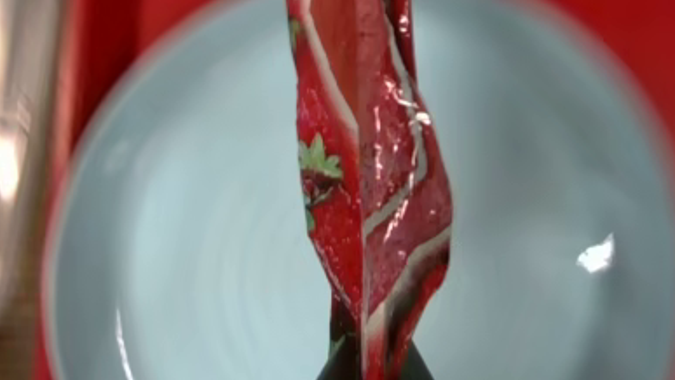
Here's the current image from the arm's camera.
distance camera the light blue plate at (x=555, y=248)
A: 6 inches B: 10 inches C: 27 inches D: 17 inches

A

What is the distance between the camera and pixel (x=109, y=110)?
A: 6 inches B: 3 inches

A

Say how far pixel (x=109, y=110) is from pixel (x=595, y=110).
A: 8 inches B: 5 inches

B

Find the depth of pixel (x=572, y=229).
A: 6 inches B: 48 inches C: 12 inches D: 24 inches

A

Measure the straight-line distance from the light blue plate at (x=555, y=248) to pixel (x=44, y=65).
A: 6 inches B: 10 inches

A

